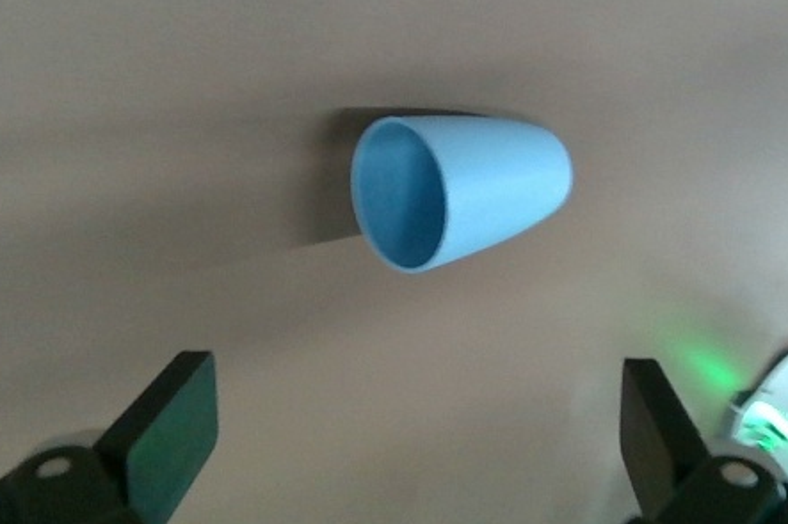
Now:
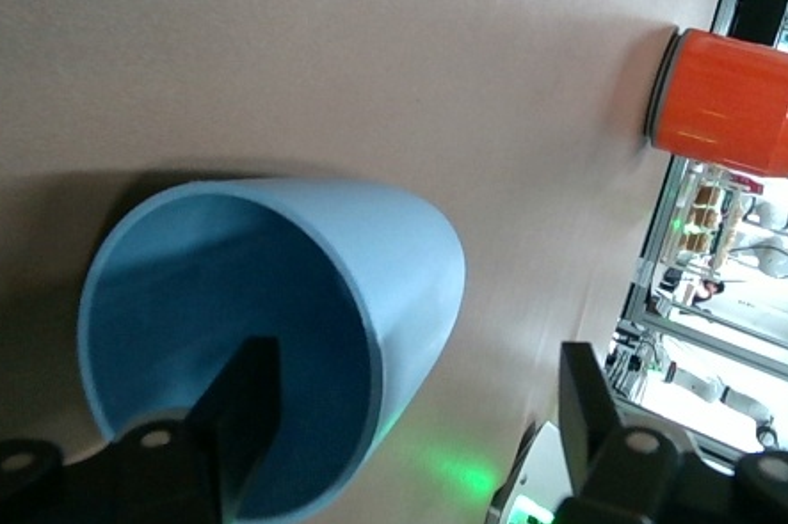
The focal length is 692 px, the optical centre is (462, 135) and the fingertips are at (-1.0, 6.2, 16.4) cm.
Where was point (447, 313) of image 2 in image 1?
[536, 206]
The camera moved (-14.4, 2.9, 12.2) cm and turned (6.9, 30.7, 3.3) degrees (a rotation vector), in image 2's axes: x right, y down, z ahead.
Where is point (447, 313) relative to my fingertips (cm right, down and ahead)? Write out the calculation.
Same point in image 1: (536, 206)
Lens distortion: small
Without the rotation = (536, 206) rotated by (-6.9, -30.7, -3.3) degrees = (150, 311)
Shift in x = 150 - 447 = -297 px
Pixels from centre = 150 - 462 = -312 px
Depth = (focal length * move right - pixels from centre * move ahead) / shift = (692 * (-14.4) - (-312) * 12.2) / (-297) = (-9964.8 - (-3806.4)) / (-297) = -6158.4 / (-297) = 20.7 cm
Right of the camera = (x - centre x) * depth / focal length = (447 - 462) * 20.7 / 692 = -0.4 cm
Down from the camera = (y - centre y) * depth / focal length = (313 - 135) * 20.7 / 692 = 5.3 cm
Offset = (right, down, depth) - fingertips = (-0.4, 5.3, 20.7) - (-1.0, 6.2, 16.4) = (0.6, -0.9, 4.3) cm
Between the fingers? no
